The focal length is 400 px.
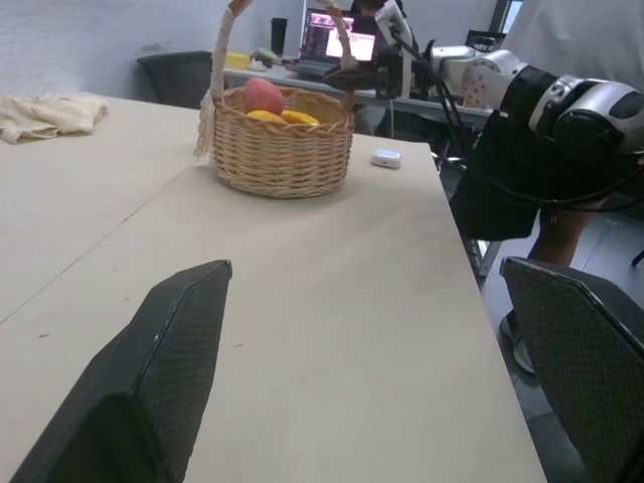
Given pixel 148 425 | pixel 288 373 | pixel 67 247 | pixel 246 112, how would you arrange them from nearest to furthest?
1. pixel 148 425
2. pixel 288 373
3. pixel 67 247
4. pixel 246 112

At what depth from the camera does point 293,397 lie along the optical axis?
25.3 centimetres

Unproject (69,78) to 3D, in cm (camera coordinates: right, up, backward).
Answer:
(-52.8, 35.5, -84.4)

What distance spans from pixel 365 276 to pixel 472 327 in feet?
0.352

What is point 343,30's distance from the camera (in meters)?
0.503

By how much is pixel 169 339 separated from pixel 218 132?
44.7 centimetres

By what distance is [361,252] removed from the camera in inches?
16.75

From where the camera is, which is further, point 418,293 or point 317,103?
point 317,103

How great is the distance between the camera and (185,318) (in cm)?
7.2

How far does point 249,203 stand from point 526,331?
0.415 meters

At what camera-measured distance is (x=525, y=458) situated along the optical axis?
24.2 cm

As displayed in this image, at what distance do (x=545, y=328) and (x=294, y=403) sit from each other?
0.197 m

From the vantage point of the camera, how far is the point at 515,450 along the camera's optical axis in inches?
9.73

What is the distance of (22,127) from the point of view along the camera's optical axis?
1.991ft

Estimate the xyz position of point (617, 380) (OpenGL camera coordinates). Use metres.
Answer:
(0.049, -0.022, -0.063)

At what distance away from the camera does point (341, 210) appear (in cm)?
49.6

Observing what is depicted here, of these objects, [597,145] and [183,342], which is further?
[597,145]

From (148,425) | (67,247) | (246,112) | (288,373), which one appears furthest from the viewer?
(246,112)

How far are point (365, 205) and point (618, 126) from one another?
0.276 meters

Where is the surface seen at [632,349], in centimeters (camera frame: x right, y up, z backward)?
(5.0, -1.7, -6.1)

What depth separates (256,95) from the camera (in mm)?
534

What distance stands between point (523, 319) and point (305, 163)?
1.317ft

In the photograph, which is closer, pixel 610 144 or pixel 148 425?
pixel 148 425
